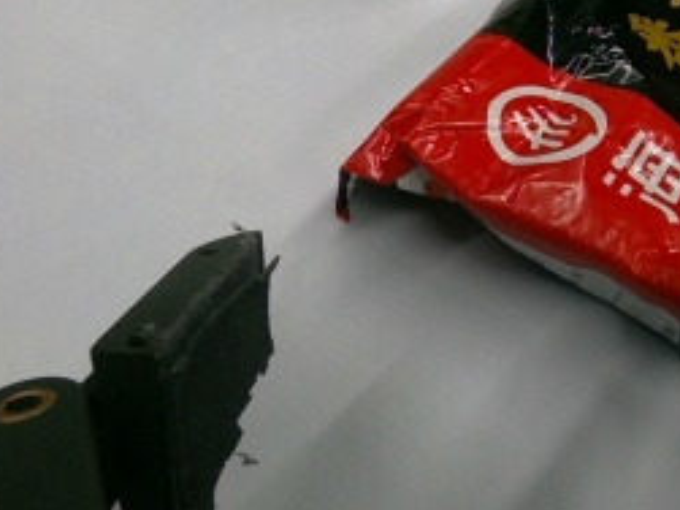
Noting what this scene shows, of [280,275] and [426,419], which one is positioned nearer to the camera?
[426,419]

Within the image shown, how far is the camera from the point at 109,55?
0.205 meters

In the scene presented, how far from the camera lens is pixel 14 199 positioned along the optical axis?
17.1 centimetres

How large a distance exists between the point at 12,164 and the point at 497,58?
0.138m

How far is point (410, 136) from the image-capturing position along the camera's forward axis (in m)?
0.125

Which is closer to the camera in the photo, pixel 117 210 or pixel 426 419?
pixel 426 419

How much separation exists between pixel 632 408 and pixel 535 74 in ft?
0.258

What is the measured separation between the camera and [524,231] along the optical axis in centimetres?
11.5

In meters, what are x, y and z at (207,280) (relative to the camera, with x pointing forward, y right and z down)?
(0.080, -0.017, 0.003)

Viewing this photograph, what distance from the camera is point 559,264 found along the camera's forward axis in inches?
4.76

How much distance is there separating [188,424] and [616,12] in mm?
141

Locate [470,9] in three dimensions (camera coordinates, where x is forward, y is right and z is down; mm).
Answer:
(203, 47, -88)

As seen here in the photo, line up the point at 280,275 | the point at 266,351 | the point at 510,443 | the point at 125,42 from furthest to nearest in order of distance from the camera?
the point at 125,42, the point at 280,275, the point at 510,443, the point at 266,351

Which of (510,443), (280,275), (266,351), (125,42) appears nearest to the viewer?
(266,351)

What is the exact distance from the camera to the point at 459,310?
0.447 feet

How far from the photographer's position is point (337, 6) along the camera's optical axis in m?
0.210

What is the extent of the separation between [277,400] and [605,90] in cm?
10.1

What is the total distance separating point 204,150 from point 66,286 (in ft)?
0.168

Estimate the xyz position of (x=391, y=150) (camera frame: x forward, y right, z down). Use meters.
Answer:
(0.127, 0.011, -0.023)

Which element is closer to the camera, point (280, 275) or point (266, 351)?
point (266, 351)

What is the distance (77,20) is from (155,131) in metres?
0.070

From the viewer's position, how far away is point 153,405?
68mm

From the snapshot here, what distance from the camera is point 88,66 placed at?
0.202 meters
